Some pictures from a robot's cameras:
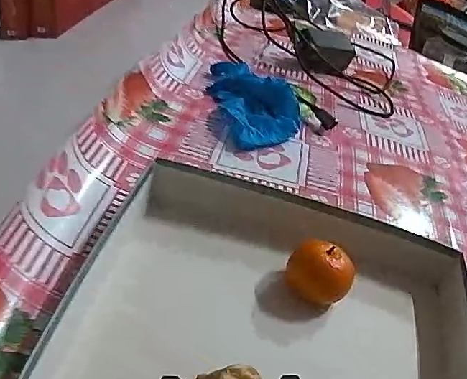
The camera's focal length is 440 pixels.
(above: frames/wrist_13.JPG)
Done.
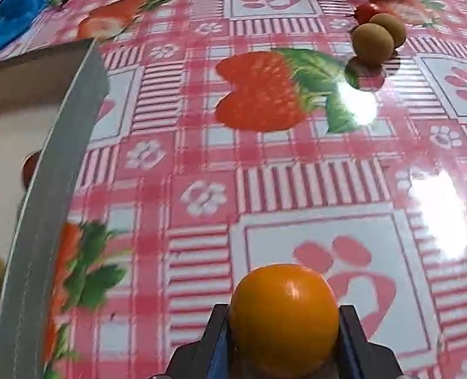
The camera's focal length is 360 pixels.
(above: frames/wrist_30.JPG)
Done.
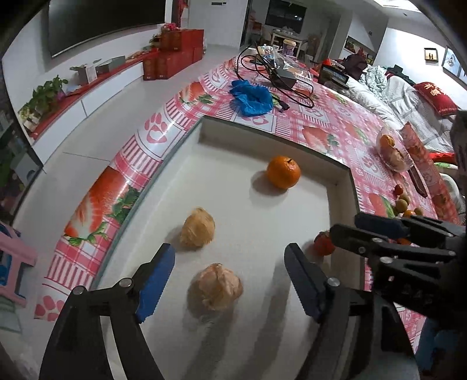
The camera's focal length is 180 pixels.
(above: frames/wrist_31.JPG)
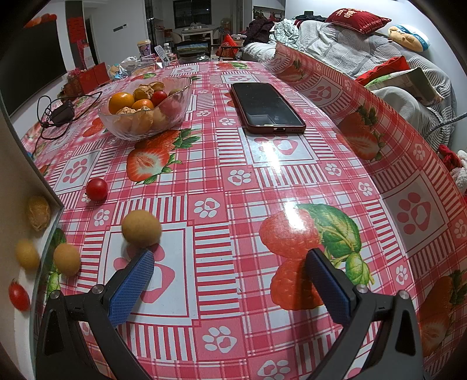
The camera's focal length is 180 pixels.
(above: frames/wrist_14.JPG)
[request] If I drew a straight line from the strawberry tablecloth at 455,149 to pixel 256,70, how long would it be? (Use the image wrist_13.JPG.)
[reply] 23.7 cm
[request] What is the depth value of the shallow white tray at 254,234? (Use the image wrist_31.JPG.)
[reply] 16.3 cm
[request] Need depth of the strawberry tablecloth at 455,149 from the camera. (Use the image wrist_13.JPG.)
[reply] 43.9 cm
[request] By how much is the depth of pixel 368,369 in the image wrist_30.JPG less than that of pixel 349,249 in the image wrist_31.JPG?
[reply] 3.1 cm
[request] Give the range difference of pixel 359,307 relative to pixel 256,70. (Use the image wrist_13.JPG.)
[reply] -25.3 cm
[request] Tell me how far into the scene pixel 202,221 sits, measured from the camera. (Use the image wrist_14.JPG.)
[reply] 12.7 cm
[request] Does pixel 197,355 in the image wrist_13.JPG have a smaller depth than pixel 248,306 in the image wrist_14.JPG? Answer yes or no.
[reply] no
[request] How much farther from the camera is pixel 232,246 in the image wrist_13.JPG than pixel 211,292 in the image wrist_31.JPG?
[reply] 15.4 cm
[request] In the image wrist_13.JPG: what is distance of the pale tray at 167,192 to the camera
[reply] 27.5 cm
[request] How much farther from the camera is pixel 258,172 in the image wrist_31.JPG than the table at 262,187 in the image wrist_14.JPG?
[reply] 6.2 cm
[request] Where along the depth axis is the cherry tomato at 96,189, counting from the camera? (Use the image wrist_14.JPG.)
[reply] 12.7 cm
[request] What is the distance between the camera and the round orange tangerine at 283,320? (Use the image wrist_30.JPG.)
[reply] 9.2 cm
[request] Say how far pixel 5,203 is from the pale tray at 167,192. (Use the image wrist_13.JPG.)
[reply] 92.0 cm
